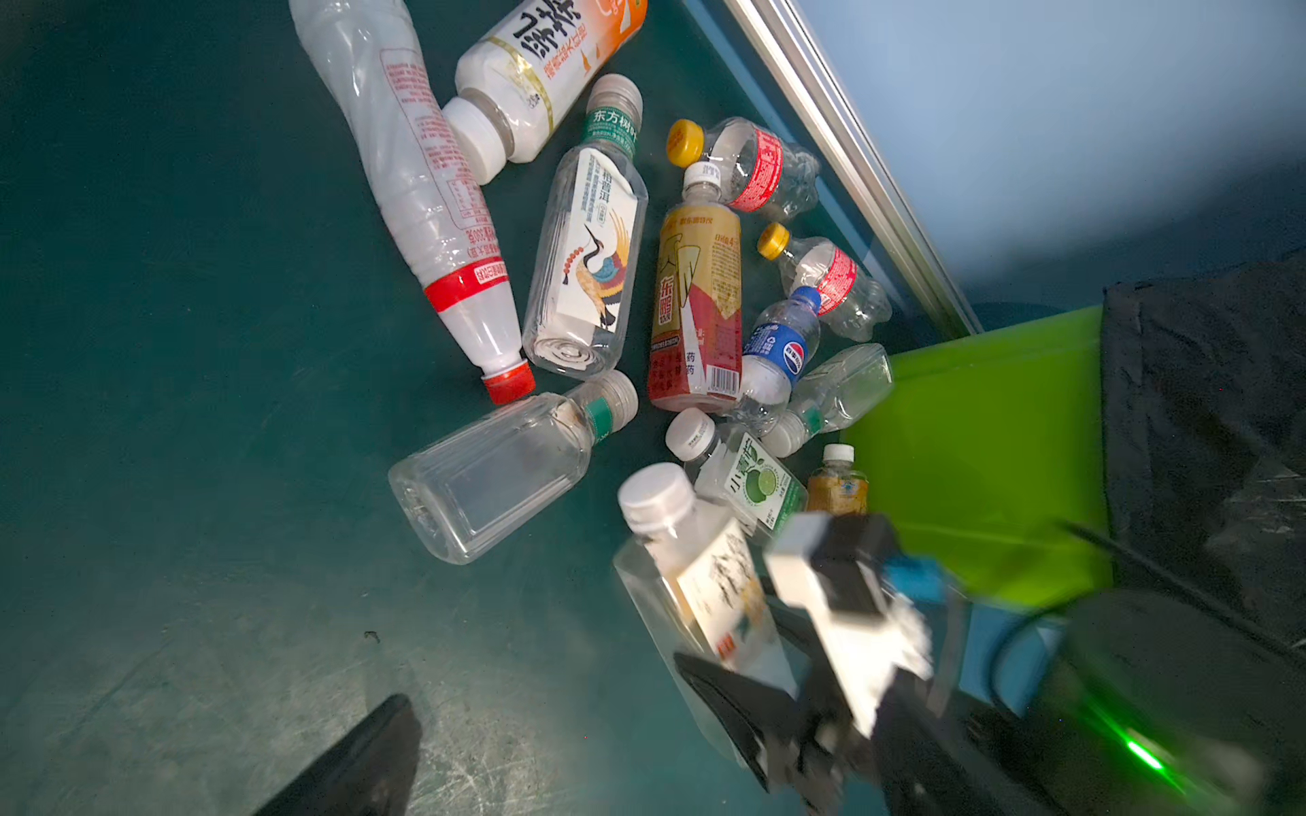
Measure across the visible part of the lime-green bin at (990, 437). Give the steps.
True span ≈ 22.2 cm
Edges: (969, 337), (979, 594)
Span in pixels = √((979 - 969)² + (594 - 337)²) = 257 px
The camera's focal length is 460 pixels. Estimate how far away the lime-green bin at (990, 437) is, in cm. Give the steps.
Distance from the camera = focal length × true span / span in pixels = 460 × 22.2 / 257 = 39.7 cm
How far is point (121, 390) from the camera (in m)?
0.209
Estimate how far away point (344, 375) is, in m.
0.260
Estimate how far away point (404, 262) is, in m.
0.279
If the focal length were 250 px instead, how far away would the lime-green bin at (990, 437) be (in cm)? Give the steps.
Distance from the camera = focal length × true span / span in pixels = 250 × 22.2 / 257 = 21.6 cm
